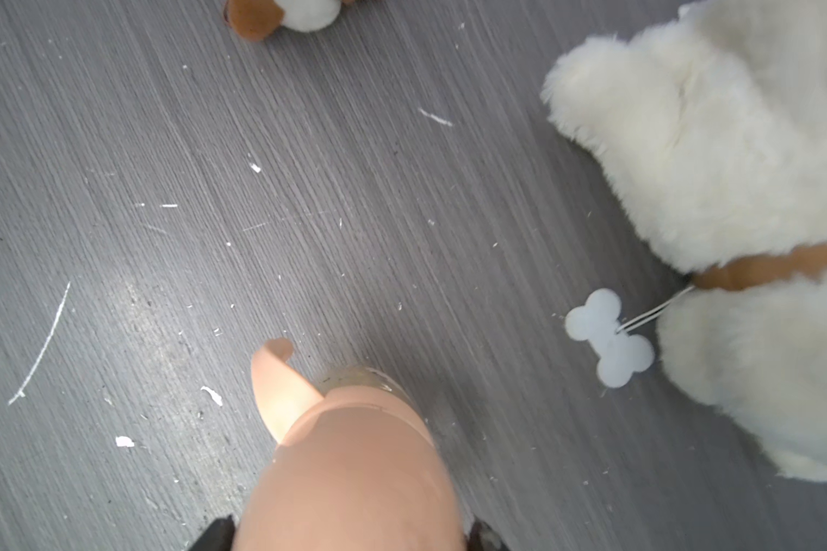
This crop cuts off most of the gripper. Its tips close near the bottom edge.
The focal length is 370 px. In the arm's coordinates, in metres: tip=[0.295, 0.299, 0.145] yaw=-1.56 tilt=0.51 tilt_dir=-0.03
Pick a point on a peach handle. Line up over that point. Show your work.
Peach handle: at (284, 395)
Spot straight below the gripper: (363, 537)
Gap right in the image ≈ -0.028 m
Gap up in the image ≈ 0.029 m
Image right, in the arm's axes = (cos(yaw), sin(yaw)) = (cos(-1.56), sin(-1.56)) = (0.011, -1.000)
Image up, in the arm's axes = (-sin(yaw), cos(yaw)) = (1.000, 0.011)
Move = gap right × image right + gap up × image up = -0.028 × (0.011, -1.000) + 0.029 × (1.000, 0.011) = (0.029, 0.028) m
Target = tip + move = (0.295, 0.299) + (0.029, 0.028) = (0.324, 0.327) m
Distance to move = √(0.029² + 0.028²) = 0.040 m
Lined up to begin with (within 0.02 m)? 0.040 ≥ 0.02, so no
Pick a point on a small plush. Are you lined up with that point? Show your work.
Small plush: at (248, 23)
Spot straight below the gripper: (363, 537)
Gap right in the image ≈ -0.064 m
Gap up in the image ≈ 0.214 m
Image right, in the arm's axes = (cos(yaw), sin(yaw)) = (cos(-1.56), sin(-1.56)) = (0.011, -1.000)
Image up, in the arm's axes = (-sin(yaw), cos(yaw)) = (1.000, 0.011)
Move = gap right × image right + gap up × image up = -0.064 × (0.011, -1.000) + 0.214 × (1.000, 0.011) = (0.213, 0.066) m
Target = tip + move = (0.295, 0.299) + (0.213, 0.066) = (0.508, 0.365) m
Distance to move = √(0.213² + 0.066²) = 0.223 m
Lined up (within 0.02 m)? 0.223 ≥ 0.02, so no
